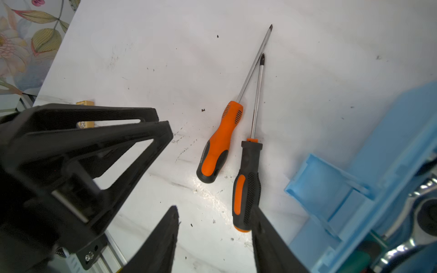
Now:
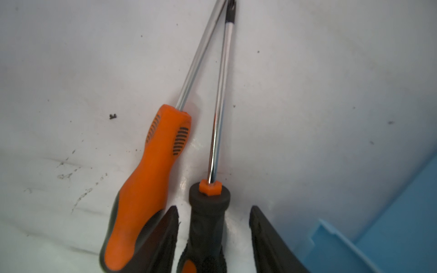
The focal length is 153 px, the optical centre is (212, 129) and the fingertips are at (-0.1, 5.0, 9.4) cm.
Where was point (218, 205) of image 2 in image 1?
[257, 145]
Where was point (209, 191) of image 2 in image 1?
[252, 140]
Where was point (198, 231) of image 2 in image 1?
[246, 159]
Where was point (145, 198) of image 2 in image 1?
[221, 142]
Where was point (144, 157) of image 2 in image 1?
[221, 123]
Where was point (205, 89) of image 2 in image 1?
[249, 95]
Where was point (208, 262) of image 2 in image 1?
[251, 174]
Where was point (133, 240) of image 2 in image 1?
[215, 160]
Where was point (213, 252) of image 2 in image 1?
[254, 170]
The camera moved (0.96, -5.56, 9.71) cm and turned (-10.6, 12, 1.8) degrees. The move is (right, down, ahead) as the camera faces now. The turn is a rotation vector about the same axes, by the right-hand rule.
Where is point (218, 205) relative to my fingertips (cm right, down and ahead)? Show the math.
Same point in image 1: (257, 145)
Lens distortion: small
With the camera's turn undone = (257, 145) rotated by (10.6, -12, -1.8) degrees = (224, 116)
Parallax in y = 116 - 205 = -89 px
Pixels from centre = 116 - 129 = -13 px
Depth = (focal length * move down - pixels from centre * move ahead) / parallax = (153 * (-5.56) - (-13) * 9.71) / (-89) = (-850.68 - (-126.23)) / (-89) = -724.45 / (-89) = 8.1 cm
Right of the camera ~ 0.3 cm
Down from the camera ~ 3.8 cm
Offset = (right, down, depth) - fingertips = (0.3, 3.8, 8.1) - (-0.1, 5.0, 9.4) = (0.4, -1.2, -1.3) cm
Would the fingertips close on that exact spot? maybe
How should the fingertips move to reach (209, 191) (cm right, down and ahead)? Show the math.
Same point in image 1: (252, 140)
Lens distortion: small
With the camera's turn undone = (252, 140) rotated by (10.6, -12, -1.8) degrees = (219, 111)
Parallax in y = 111 - 191 = -80 px
Pixels from centre = 111 - 129 = -18 px
Depth = (focal length * move down - pixels from centre * move ahead) / parallax = (153 * (-5.56) - (-18) * 9.71) / (-80) = (-850.68 - (-174.78)) / (-80) = -675.9 / (-80) = 8.4 cm
Right of the camera ~ -0.2 cm
Down from the camera ~ 3.2 cm
Offset = (right, down, depth) - fingertips = (-0.2, 3.2, 8.4) - (-0.1, 5.0, 9.4) = (-0.1, -1.8, -1.0) cm
Would the fingertips close on that exact spot? no
